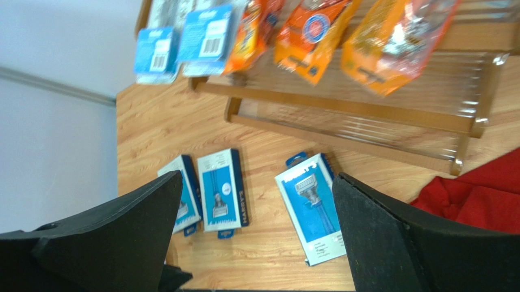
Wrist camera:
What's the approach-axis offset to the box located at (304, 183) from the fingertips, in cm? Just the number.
19.9
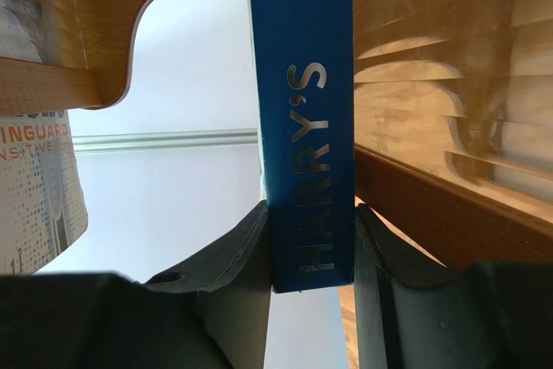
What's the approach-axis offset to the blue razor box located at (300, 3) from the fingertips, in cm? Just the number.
2.5
